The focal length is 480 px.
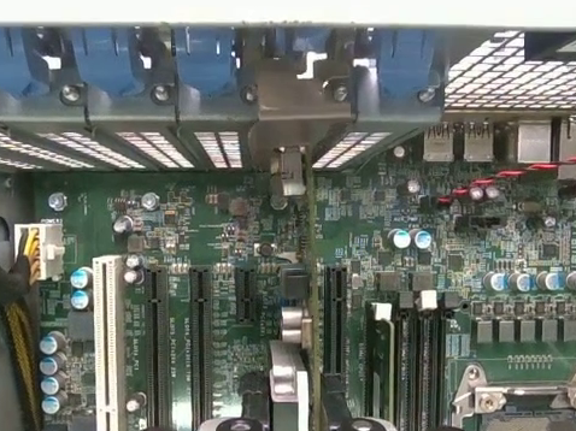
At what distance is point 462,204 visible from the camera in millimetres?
223

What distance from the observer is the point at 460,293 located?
0.224m

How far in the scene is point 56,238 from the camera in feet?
0.662

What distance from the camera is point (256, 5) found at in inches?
2.72

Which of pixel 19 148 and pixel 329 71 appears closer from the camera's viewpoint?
pixel 329 71

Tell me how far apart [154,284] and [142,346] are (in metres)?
0.030

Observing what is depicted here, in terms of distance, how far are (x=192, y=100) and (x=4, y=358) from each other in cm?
15.6

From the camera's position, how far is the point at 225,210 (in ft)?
0.707

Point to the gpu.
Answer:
(291,413)

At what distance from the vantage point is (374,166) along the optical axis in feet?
0.730

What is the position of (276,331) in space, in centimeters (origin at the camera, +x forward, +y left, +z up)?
(21.7, 0.5, -5.4)

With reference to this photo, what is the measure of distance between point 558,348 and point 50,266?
0.777ft

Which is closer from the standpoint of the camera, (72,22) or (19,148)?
(72,22)

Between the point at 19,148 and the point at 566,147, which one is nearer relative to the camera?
the point at 19,148

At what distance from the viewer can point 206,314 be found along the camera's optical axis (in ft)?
0.700

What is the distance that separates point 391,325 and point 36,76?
15.1 cm

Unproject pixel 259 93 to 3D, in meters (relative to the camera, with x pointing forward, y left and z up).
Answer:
(0.111, 0.007, 0.028)

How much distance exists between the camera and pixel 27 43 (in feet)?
0.311
